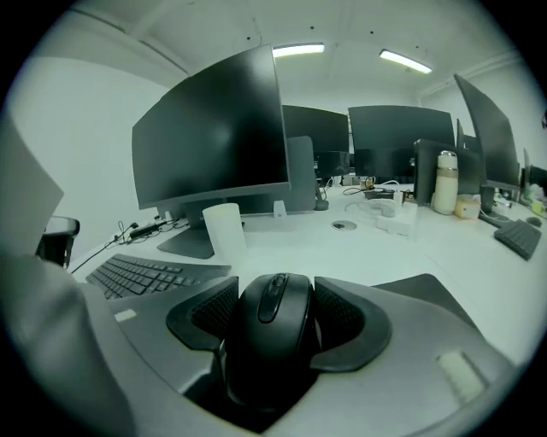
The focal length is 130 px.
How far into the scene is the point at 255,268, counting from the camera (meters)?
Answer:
Roughly 0.205 m from the viewpoint.
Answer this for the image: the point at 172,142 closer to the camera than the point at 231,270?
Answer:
No
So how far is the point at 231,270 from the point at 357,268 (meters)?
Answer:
Around 0.194 m.
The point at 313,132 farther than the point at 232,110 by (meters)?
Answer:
Looks like 0.370 m.
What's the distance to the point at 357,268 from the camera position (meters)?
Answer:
It's 0.169 m away.
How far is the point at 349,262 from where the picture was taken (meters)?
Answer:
Depth: 0.184 m.
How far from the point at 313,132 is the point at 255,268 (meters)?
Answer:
roughly 0.659 m
